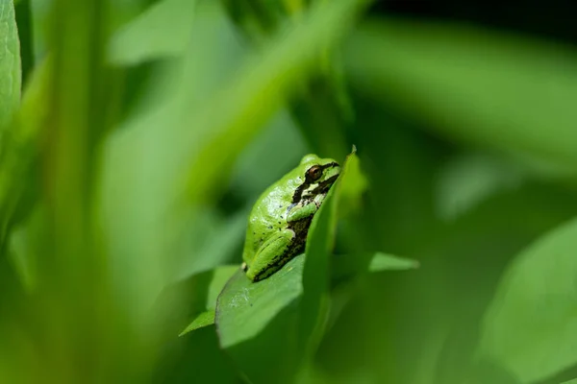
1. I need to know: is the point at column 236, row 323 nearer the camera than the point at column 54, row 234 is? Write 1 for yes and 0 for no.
1
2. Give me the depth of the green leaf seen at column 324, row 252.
24.5cm.
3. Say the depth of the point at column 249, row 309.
24.0cm.
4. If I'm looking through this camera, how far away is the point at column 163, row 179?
35.3cm.
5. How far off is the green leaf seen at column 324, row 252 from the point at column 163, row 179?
12.0cm.
